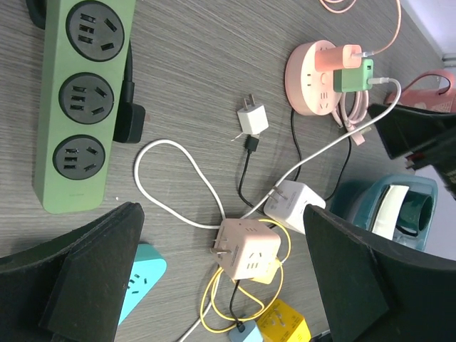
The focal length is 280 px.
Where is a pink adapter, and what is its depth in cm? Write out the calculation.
Position in the image: (312, 63)
Endpoints: (316, 115), (327, 40)
Size in pixels = √((327 - 316)² + (115 - 40)²) = 76 px
Real size ≈ 10.1 cm
Depth = focal length · real size / size in pixels = 280 · 10.1 / 76 = 37.2 cm
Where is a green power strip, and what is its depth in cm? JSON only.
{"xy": [87, 32], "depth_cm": 17.8}
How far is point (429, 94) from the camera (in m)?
0.514
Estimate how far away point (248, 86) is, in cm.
34.7
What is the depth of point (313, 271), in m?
0.534
